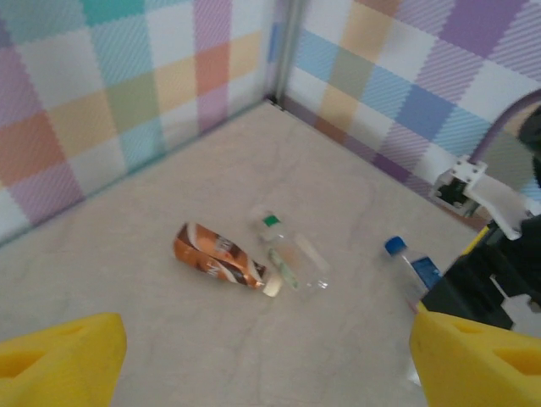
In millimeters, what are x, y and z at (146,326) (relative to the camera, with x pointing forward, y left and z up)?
(440, 166, -165)

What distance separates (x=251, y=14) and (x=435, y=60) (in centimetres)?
35.0

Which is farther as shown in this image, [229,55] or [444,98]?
[229,55]

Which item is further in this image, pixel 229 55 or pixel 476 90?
pixel 229 55

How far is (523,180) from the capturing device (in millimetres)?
599

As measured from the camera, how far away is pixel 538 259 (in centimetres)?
25.2

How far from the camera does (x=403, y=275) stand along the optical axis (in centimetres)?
55.1

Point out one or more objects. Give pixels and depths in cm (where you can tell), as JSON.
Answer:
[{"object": "clear green-capped bottle", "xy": [291, 254]}, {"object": "blue-capped bottle", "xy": [410, 264]}, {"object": "brown-labelled bottle", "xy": [221, 257], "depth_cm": 46.4}]

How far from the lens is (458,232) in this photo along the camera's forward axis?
2.066 ft

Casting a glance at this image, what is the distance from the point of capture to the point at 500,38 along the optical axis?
516mm

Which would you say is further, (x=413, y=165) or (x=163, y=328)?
(x=413, y=165)

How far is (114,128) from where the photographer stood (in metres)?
0.541

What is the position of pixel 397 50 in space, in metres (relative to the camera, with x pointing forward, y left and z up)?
(0.623, -0.238, 0.286)

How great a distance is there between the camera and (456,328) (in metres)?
0.079

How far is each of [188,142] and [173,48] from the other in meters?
0.207

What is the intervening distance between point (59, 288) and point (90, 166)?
0.202 m

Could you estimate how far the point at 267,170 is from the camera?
66.0 centimetres

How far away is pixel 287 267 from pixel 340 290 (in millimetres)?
103
